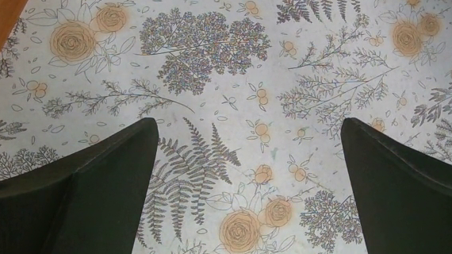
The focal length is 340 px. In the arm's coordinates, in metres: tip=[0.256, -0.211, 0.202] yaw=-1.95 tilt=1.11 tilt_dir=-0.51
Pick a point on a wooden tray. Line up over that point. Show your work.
Wooden tray: at (5, 3)
Where the gripper would land: (202, 139)
Offset right in the picture ≈ -0.170 m
Offset up in the picture ≈ 0.108 m
Picture right, in the arm's axes = (cos(yaw), sin(yaw)) = (cos(-1.95), sin(-1.95)) = (-0.370, -0.929)
Picture up, in the arm's axes = (-sin(yaw), cos(yaw)) = (0.929, -0.370)
Move = offset right × picture right + offset up × picture up = -0.170 × (-0.370, -0.929) + 0.108 × (0.929, -0.370) = (0.163, 0.118) m
New position = tip + move = (0.256, -0.211) + (0.163, 0.118) = (0.419, -0.093) m
Length of the move = √(0.163² + 0.118²) = 0.201 m
Lined up to begin with (within 0.02 m)? 0.201 ≥ 0.02, so no
